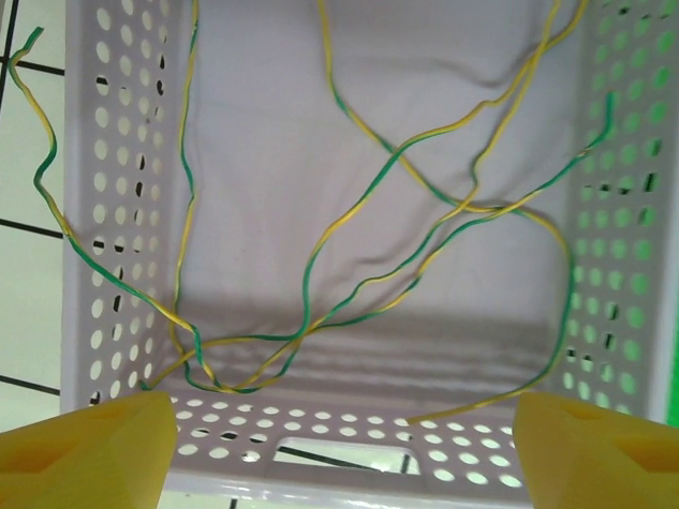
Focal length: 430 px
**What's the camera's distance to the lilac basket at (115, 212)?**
Roughly 20.8cm from the viewpoint.

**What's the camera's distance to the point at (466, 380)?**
Roughly 25.3cm from the viewpoint.

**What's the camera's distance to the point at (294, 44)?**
Roughly 24.9cm from the viewpoint.

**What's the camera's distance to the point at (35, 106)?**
Roughly 26.1cm from the viewpoint.

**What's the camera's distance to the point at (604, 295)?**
Roughly 20.5cm from the viewpoint.

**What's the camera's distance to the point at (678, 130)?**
Roughly 16.6cm from the viewpoint.

